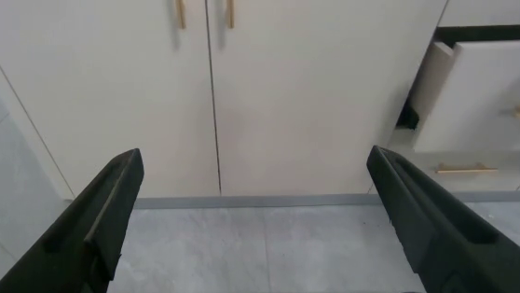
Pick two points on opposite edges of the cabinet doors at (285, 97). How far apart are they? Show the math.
Real size ~ 41.0 cm
Edge pixels: (214, 97), (404, 97)
Size in the image = 404 - 214 = 190 px
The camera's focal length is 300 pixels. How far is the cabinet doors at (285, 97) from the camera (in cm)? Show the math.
Distance from the camera = focal length * real size / size in the image = 300 * 41.0 / 190 = 64.7 cm
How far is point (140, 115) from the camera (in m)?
0.659
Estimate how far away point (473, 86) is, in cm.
57.7
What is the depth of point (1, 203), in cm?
60.9
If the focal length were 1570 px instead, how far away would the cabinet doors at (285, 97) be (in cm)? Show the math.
Distance from the camera = focal length * real size / size in the image = 1570 * 41.0 / 190 = 338.8 cm
